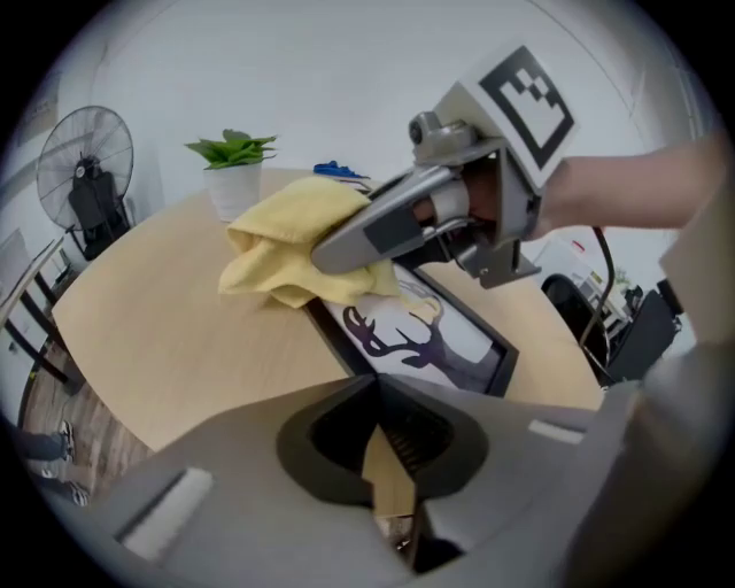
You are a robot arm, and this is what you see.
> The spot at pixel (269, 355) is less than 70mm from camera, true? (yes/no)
No.
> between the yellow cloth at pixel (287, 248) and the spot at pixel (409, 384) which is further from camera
The yellow cloth at pixel (287, 248) lies farther out.
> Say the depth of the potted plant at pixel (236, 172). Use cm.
Close to 19.7cm.
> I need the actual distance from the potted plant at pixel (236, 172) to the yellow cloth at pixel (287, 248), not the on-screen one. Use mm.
It's about 228mm.
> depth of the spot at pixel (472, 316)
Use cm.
That's 18.3cm.
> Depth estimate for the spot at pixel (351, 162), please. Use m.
I'd say 0.715m.
